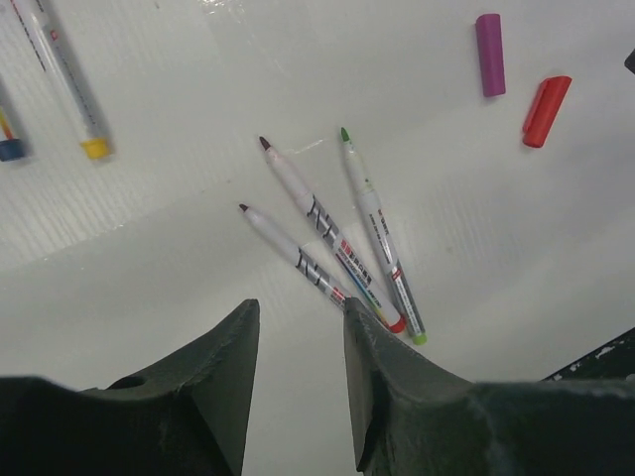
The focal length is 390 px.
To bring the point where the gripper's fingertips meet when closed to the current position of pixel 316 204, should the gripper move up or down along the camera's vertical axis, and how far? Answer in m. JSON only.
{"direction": "up", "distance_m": 0.044}

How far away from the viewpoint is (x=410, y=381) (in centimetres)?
7.1

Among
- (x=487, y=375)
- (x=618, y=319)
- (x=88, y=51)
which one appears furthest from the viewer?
(x=618, y=319)

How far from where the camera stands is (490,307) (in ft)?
0.82

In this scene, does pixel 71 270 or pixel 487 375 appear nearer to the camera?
pixel 71 270

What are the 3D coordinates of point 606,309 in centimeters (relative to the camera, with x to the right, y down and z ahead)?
(20.6, 5.0, 27.7)

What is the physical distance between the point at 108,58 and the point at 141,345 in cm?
13.9

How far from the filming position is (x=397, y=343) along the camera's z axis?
0.10 metres

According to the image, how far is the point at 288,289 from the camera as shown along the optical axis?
0.21 meters

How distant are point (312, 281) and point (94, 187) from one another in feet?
0.38

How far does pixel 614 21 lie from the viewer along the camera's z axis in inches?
9.03

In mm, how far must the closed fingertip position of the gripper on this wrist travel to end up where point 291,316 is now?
71

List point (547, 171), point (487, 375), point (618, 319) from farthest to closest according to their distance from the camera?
point (618, 319)
point (487, 375)
point (547, 171)

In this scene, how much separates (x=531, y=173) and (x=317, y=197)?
137 millimetres

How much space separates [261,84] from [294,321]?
12.6 cm

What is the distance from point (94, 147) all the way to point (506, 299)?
250mm

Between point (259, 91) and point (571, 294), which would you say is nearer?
point (259, 91)

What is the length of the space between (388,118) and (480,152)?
0.06 m

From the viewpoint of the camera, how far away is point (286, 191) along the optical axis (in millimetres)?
202

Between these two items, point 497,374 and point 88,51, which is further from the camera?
point 497,374

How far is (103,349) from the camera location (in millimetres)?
195

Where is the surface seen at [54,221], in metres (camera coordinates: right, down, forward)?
(-0.125, -0.009, 0.178)

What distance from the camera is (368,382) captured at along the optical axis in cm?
7.5

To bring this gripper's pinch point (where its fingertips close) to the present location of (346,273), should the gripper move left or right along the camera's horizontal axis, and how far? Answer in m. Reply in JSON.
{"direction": "right", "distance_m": 0.022}

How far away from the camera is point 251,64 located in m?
0.18

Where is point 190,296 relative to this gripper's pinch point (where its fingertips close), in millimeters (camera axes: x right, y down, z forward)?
(-61, 4, 52)

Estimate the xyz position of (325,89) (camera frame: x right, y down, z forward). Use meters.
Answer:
(0.002, -0.077, 0.196)
